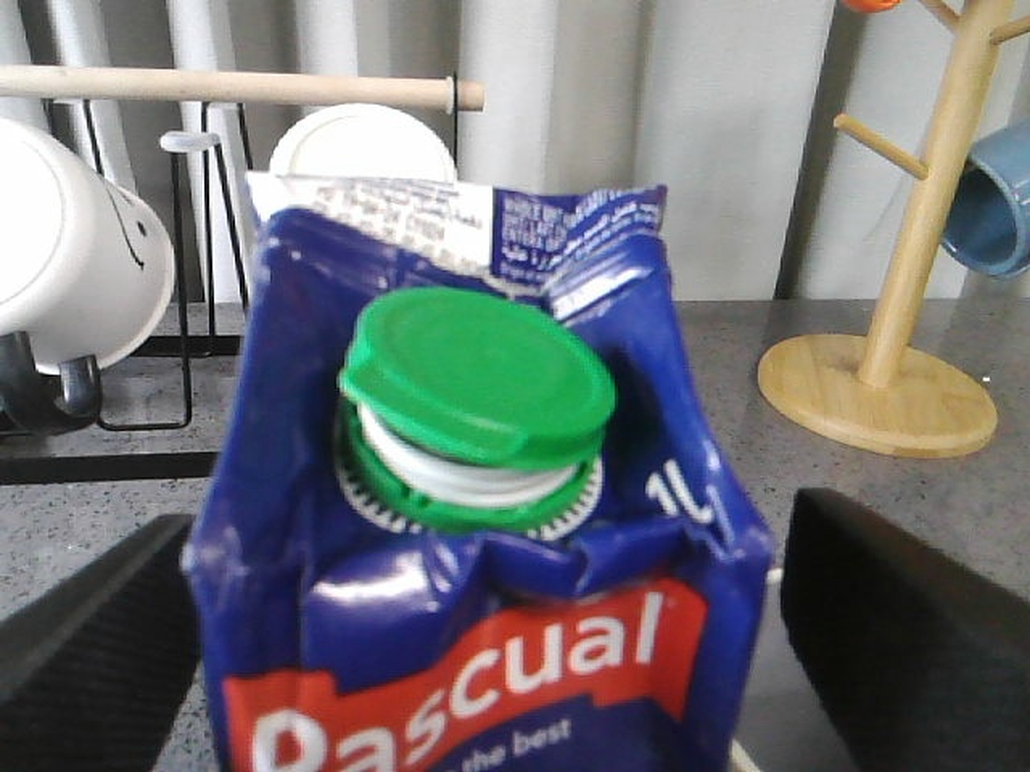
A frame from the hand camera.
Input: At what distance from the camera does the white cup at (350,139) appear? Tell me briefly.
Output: The depth is 323 millimetres.
